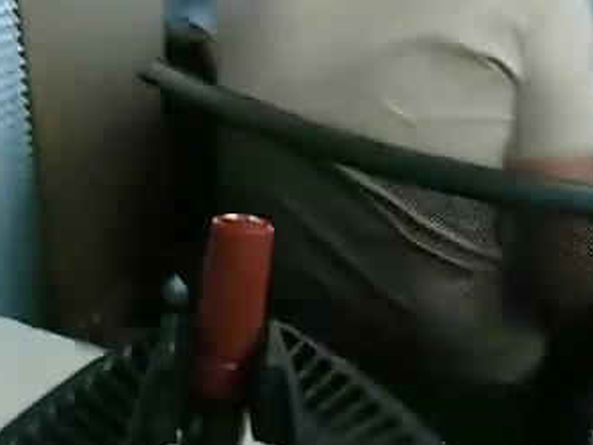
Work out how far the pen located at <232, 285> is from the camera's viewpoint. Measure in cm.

It's roughly 13.2 centimeters from the lens.

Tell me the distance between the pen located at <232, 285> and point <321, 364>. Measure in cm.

About 2.0 centimeters.

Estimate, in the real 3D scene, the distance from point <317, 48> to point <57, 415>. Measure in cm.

74.1 centimeters or so.

